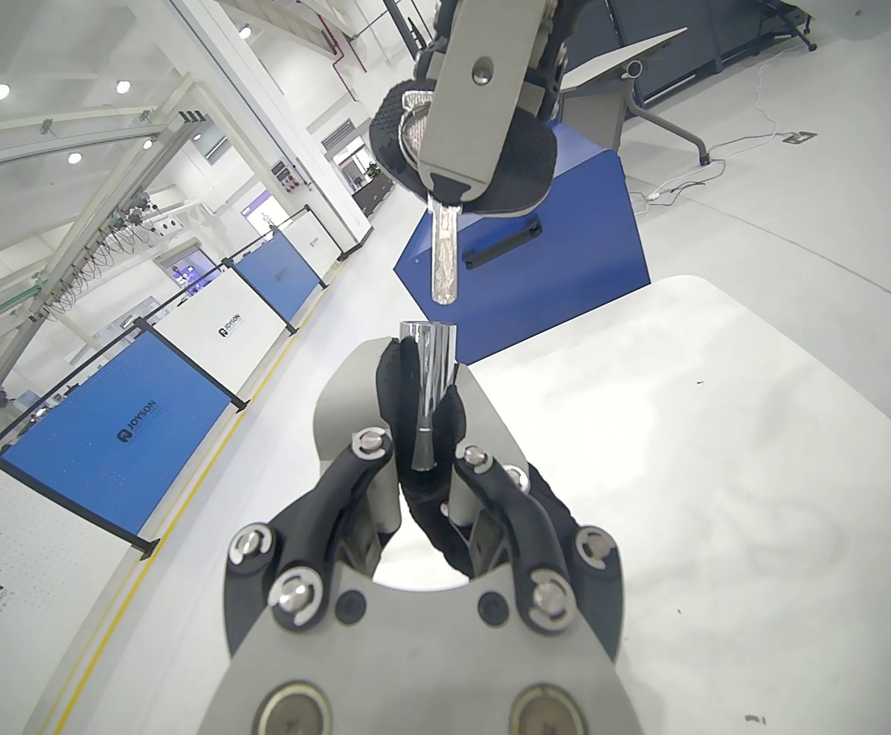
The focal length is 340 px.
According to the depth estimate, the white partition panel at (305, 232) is 549 centimeters from the camera.
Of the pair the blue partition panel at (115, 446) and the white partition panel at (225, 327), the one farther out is the white partition panel.
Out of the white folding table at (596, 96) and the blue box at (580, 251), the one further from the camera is the white folding table.
